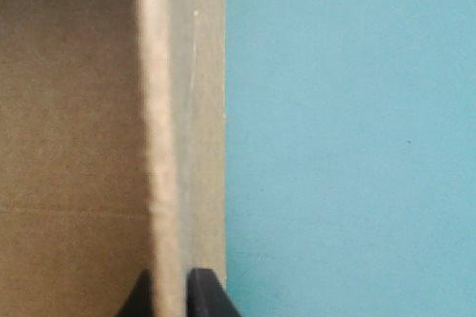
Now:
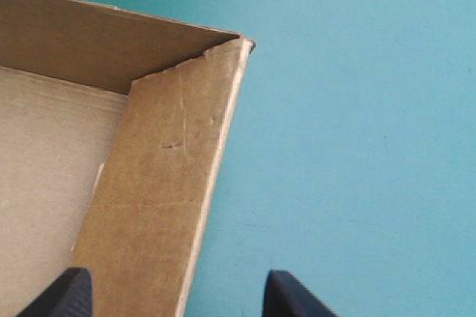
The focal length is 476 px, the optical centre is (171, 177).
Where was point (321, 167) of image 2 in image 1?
[340, 186]
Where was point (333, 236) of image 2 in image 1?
[354, 267]
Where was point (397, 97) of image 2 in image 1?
[432, 94]
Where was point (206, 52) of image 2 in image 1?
moved
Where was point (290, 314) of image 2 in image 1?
on the gripper
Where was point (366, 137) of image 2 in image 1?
[394, 147]
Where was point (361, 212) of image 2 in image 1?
[387, 237]
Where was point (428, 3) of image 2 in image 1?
out of view
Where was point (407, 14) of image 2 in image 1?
out of view
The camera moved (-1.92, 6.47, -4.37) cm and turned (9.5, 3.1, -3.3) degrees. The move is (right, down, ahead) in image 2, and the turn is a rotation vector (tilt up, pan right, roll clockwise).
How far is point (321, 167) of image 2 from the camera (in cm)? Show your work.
Match in image 1: (340, 186)
Lens distortion: small
With the camera's turn undone = (340, 186) rotated by (-9.5, -3.1, 3.3) degrees = (311, 274)
Parallax in y = 274 - 167 = 107 px
Pixels from centre = 274 - 177 = 97 px
Depth = (focal length × move down - pixels from centre × move ahead) / parallax = (476 × 6.47 - 97 × (-4.37)) / 107 = (3079.72 - (-423.89)) / 107 = 3503.61 / 107 = 32.7 cm
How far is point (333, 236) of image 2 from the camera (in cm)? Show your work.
Match in image 1: (354, 267)
Lens distortion: small
With the camera's turn undone = (354, 267) rotated by (-9.5, -3.1, 3.3) degrees = (325, 360)
Parallax in y = 360 - 236 = 124 px
Pixels from centre = 360 - 177 = 183 px
Depth = (focal length × move down - pixels from centre × move ahead) / parallax = (476 × 6.47 - 183 × (-4.37)) / 124 = (3079.72 - (-799.71)) / 124 = 3879.43 / 124 = 31.3 cm
